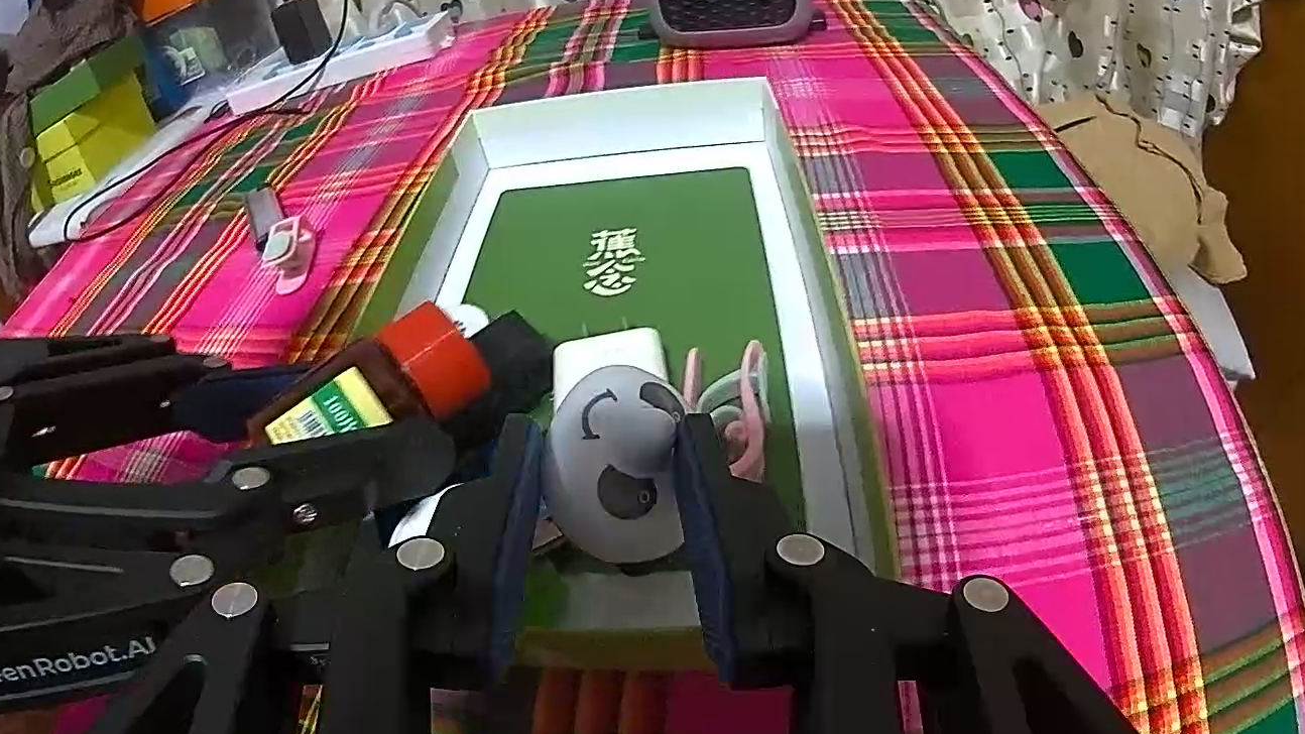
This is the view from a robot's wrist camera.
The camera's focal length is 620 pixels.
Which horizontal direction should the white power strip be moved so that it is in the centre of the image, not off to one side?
right
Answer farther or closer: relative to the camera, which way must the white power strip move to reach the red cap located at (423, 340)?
closer
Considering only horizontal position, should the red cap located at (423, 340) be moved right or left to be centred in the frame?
right
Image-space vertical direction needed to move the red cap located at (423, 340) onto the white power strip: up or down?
up
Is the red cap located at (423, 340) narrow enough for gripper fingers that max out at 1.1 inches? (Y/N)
Y.
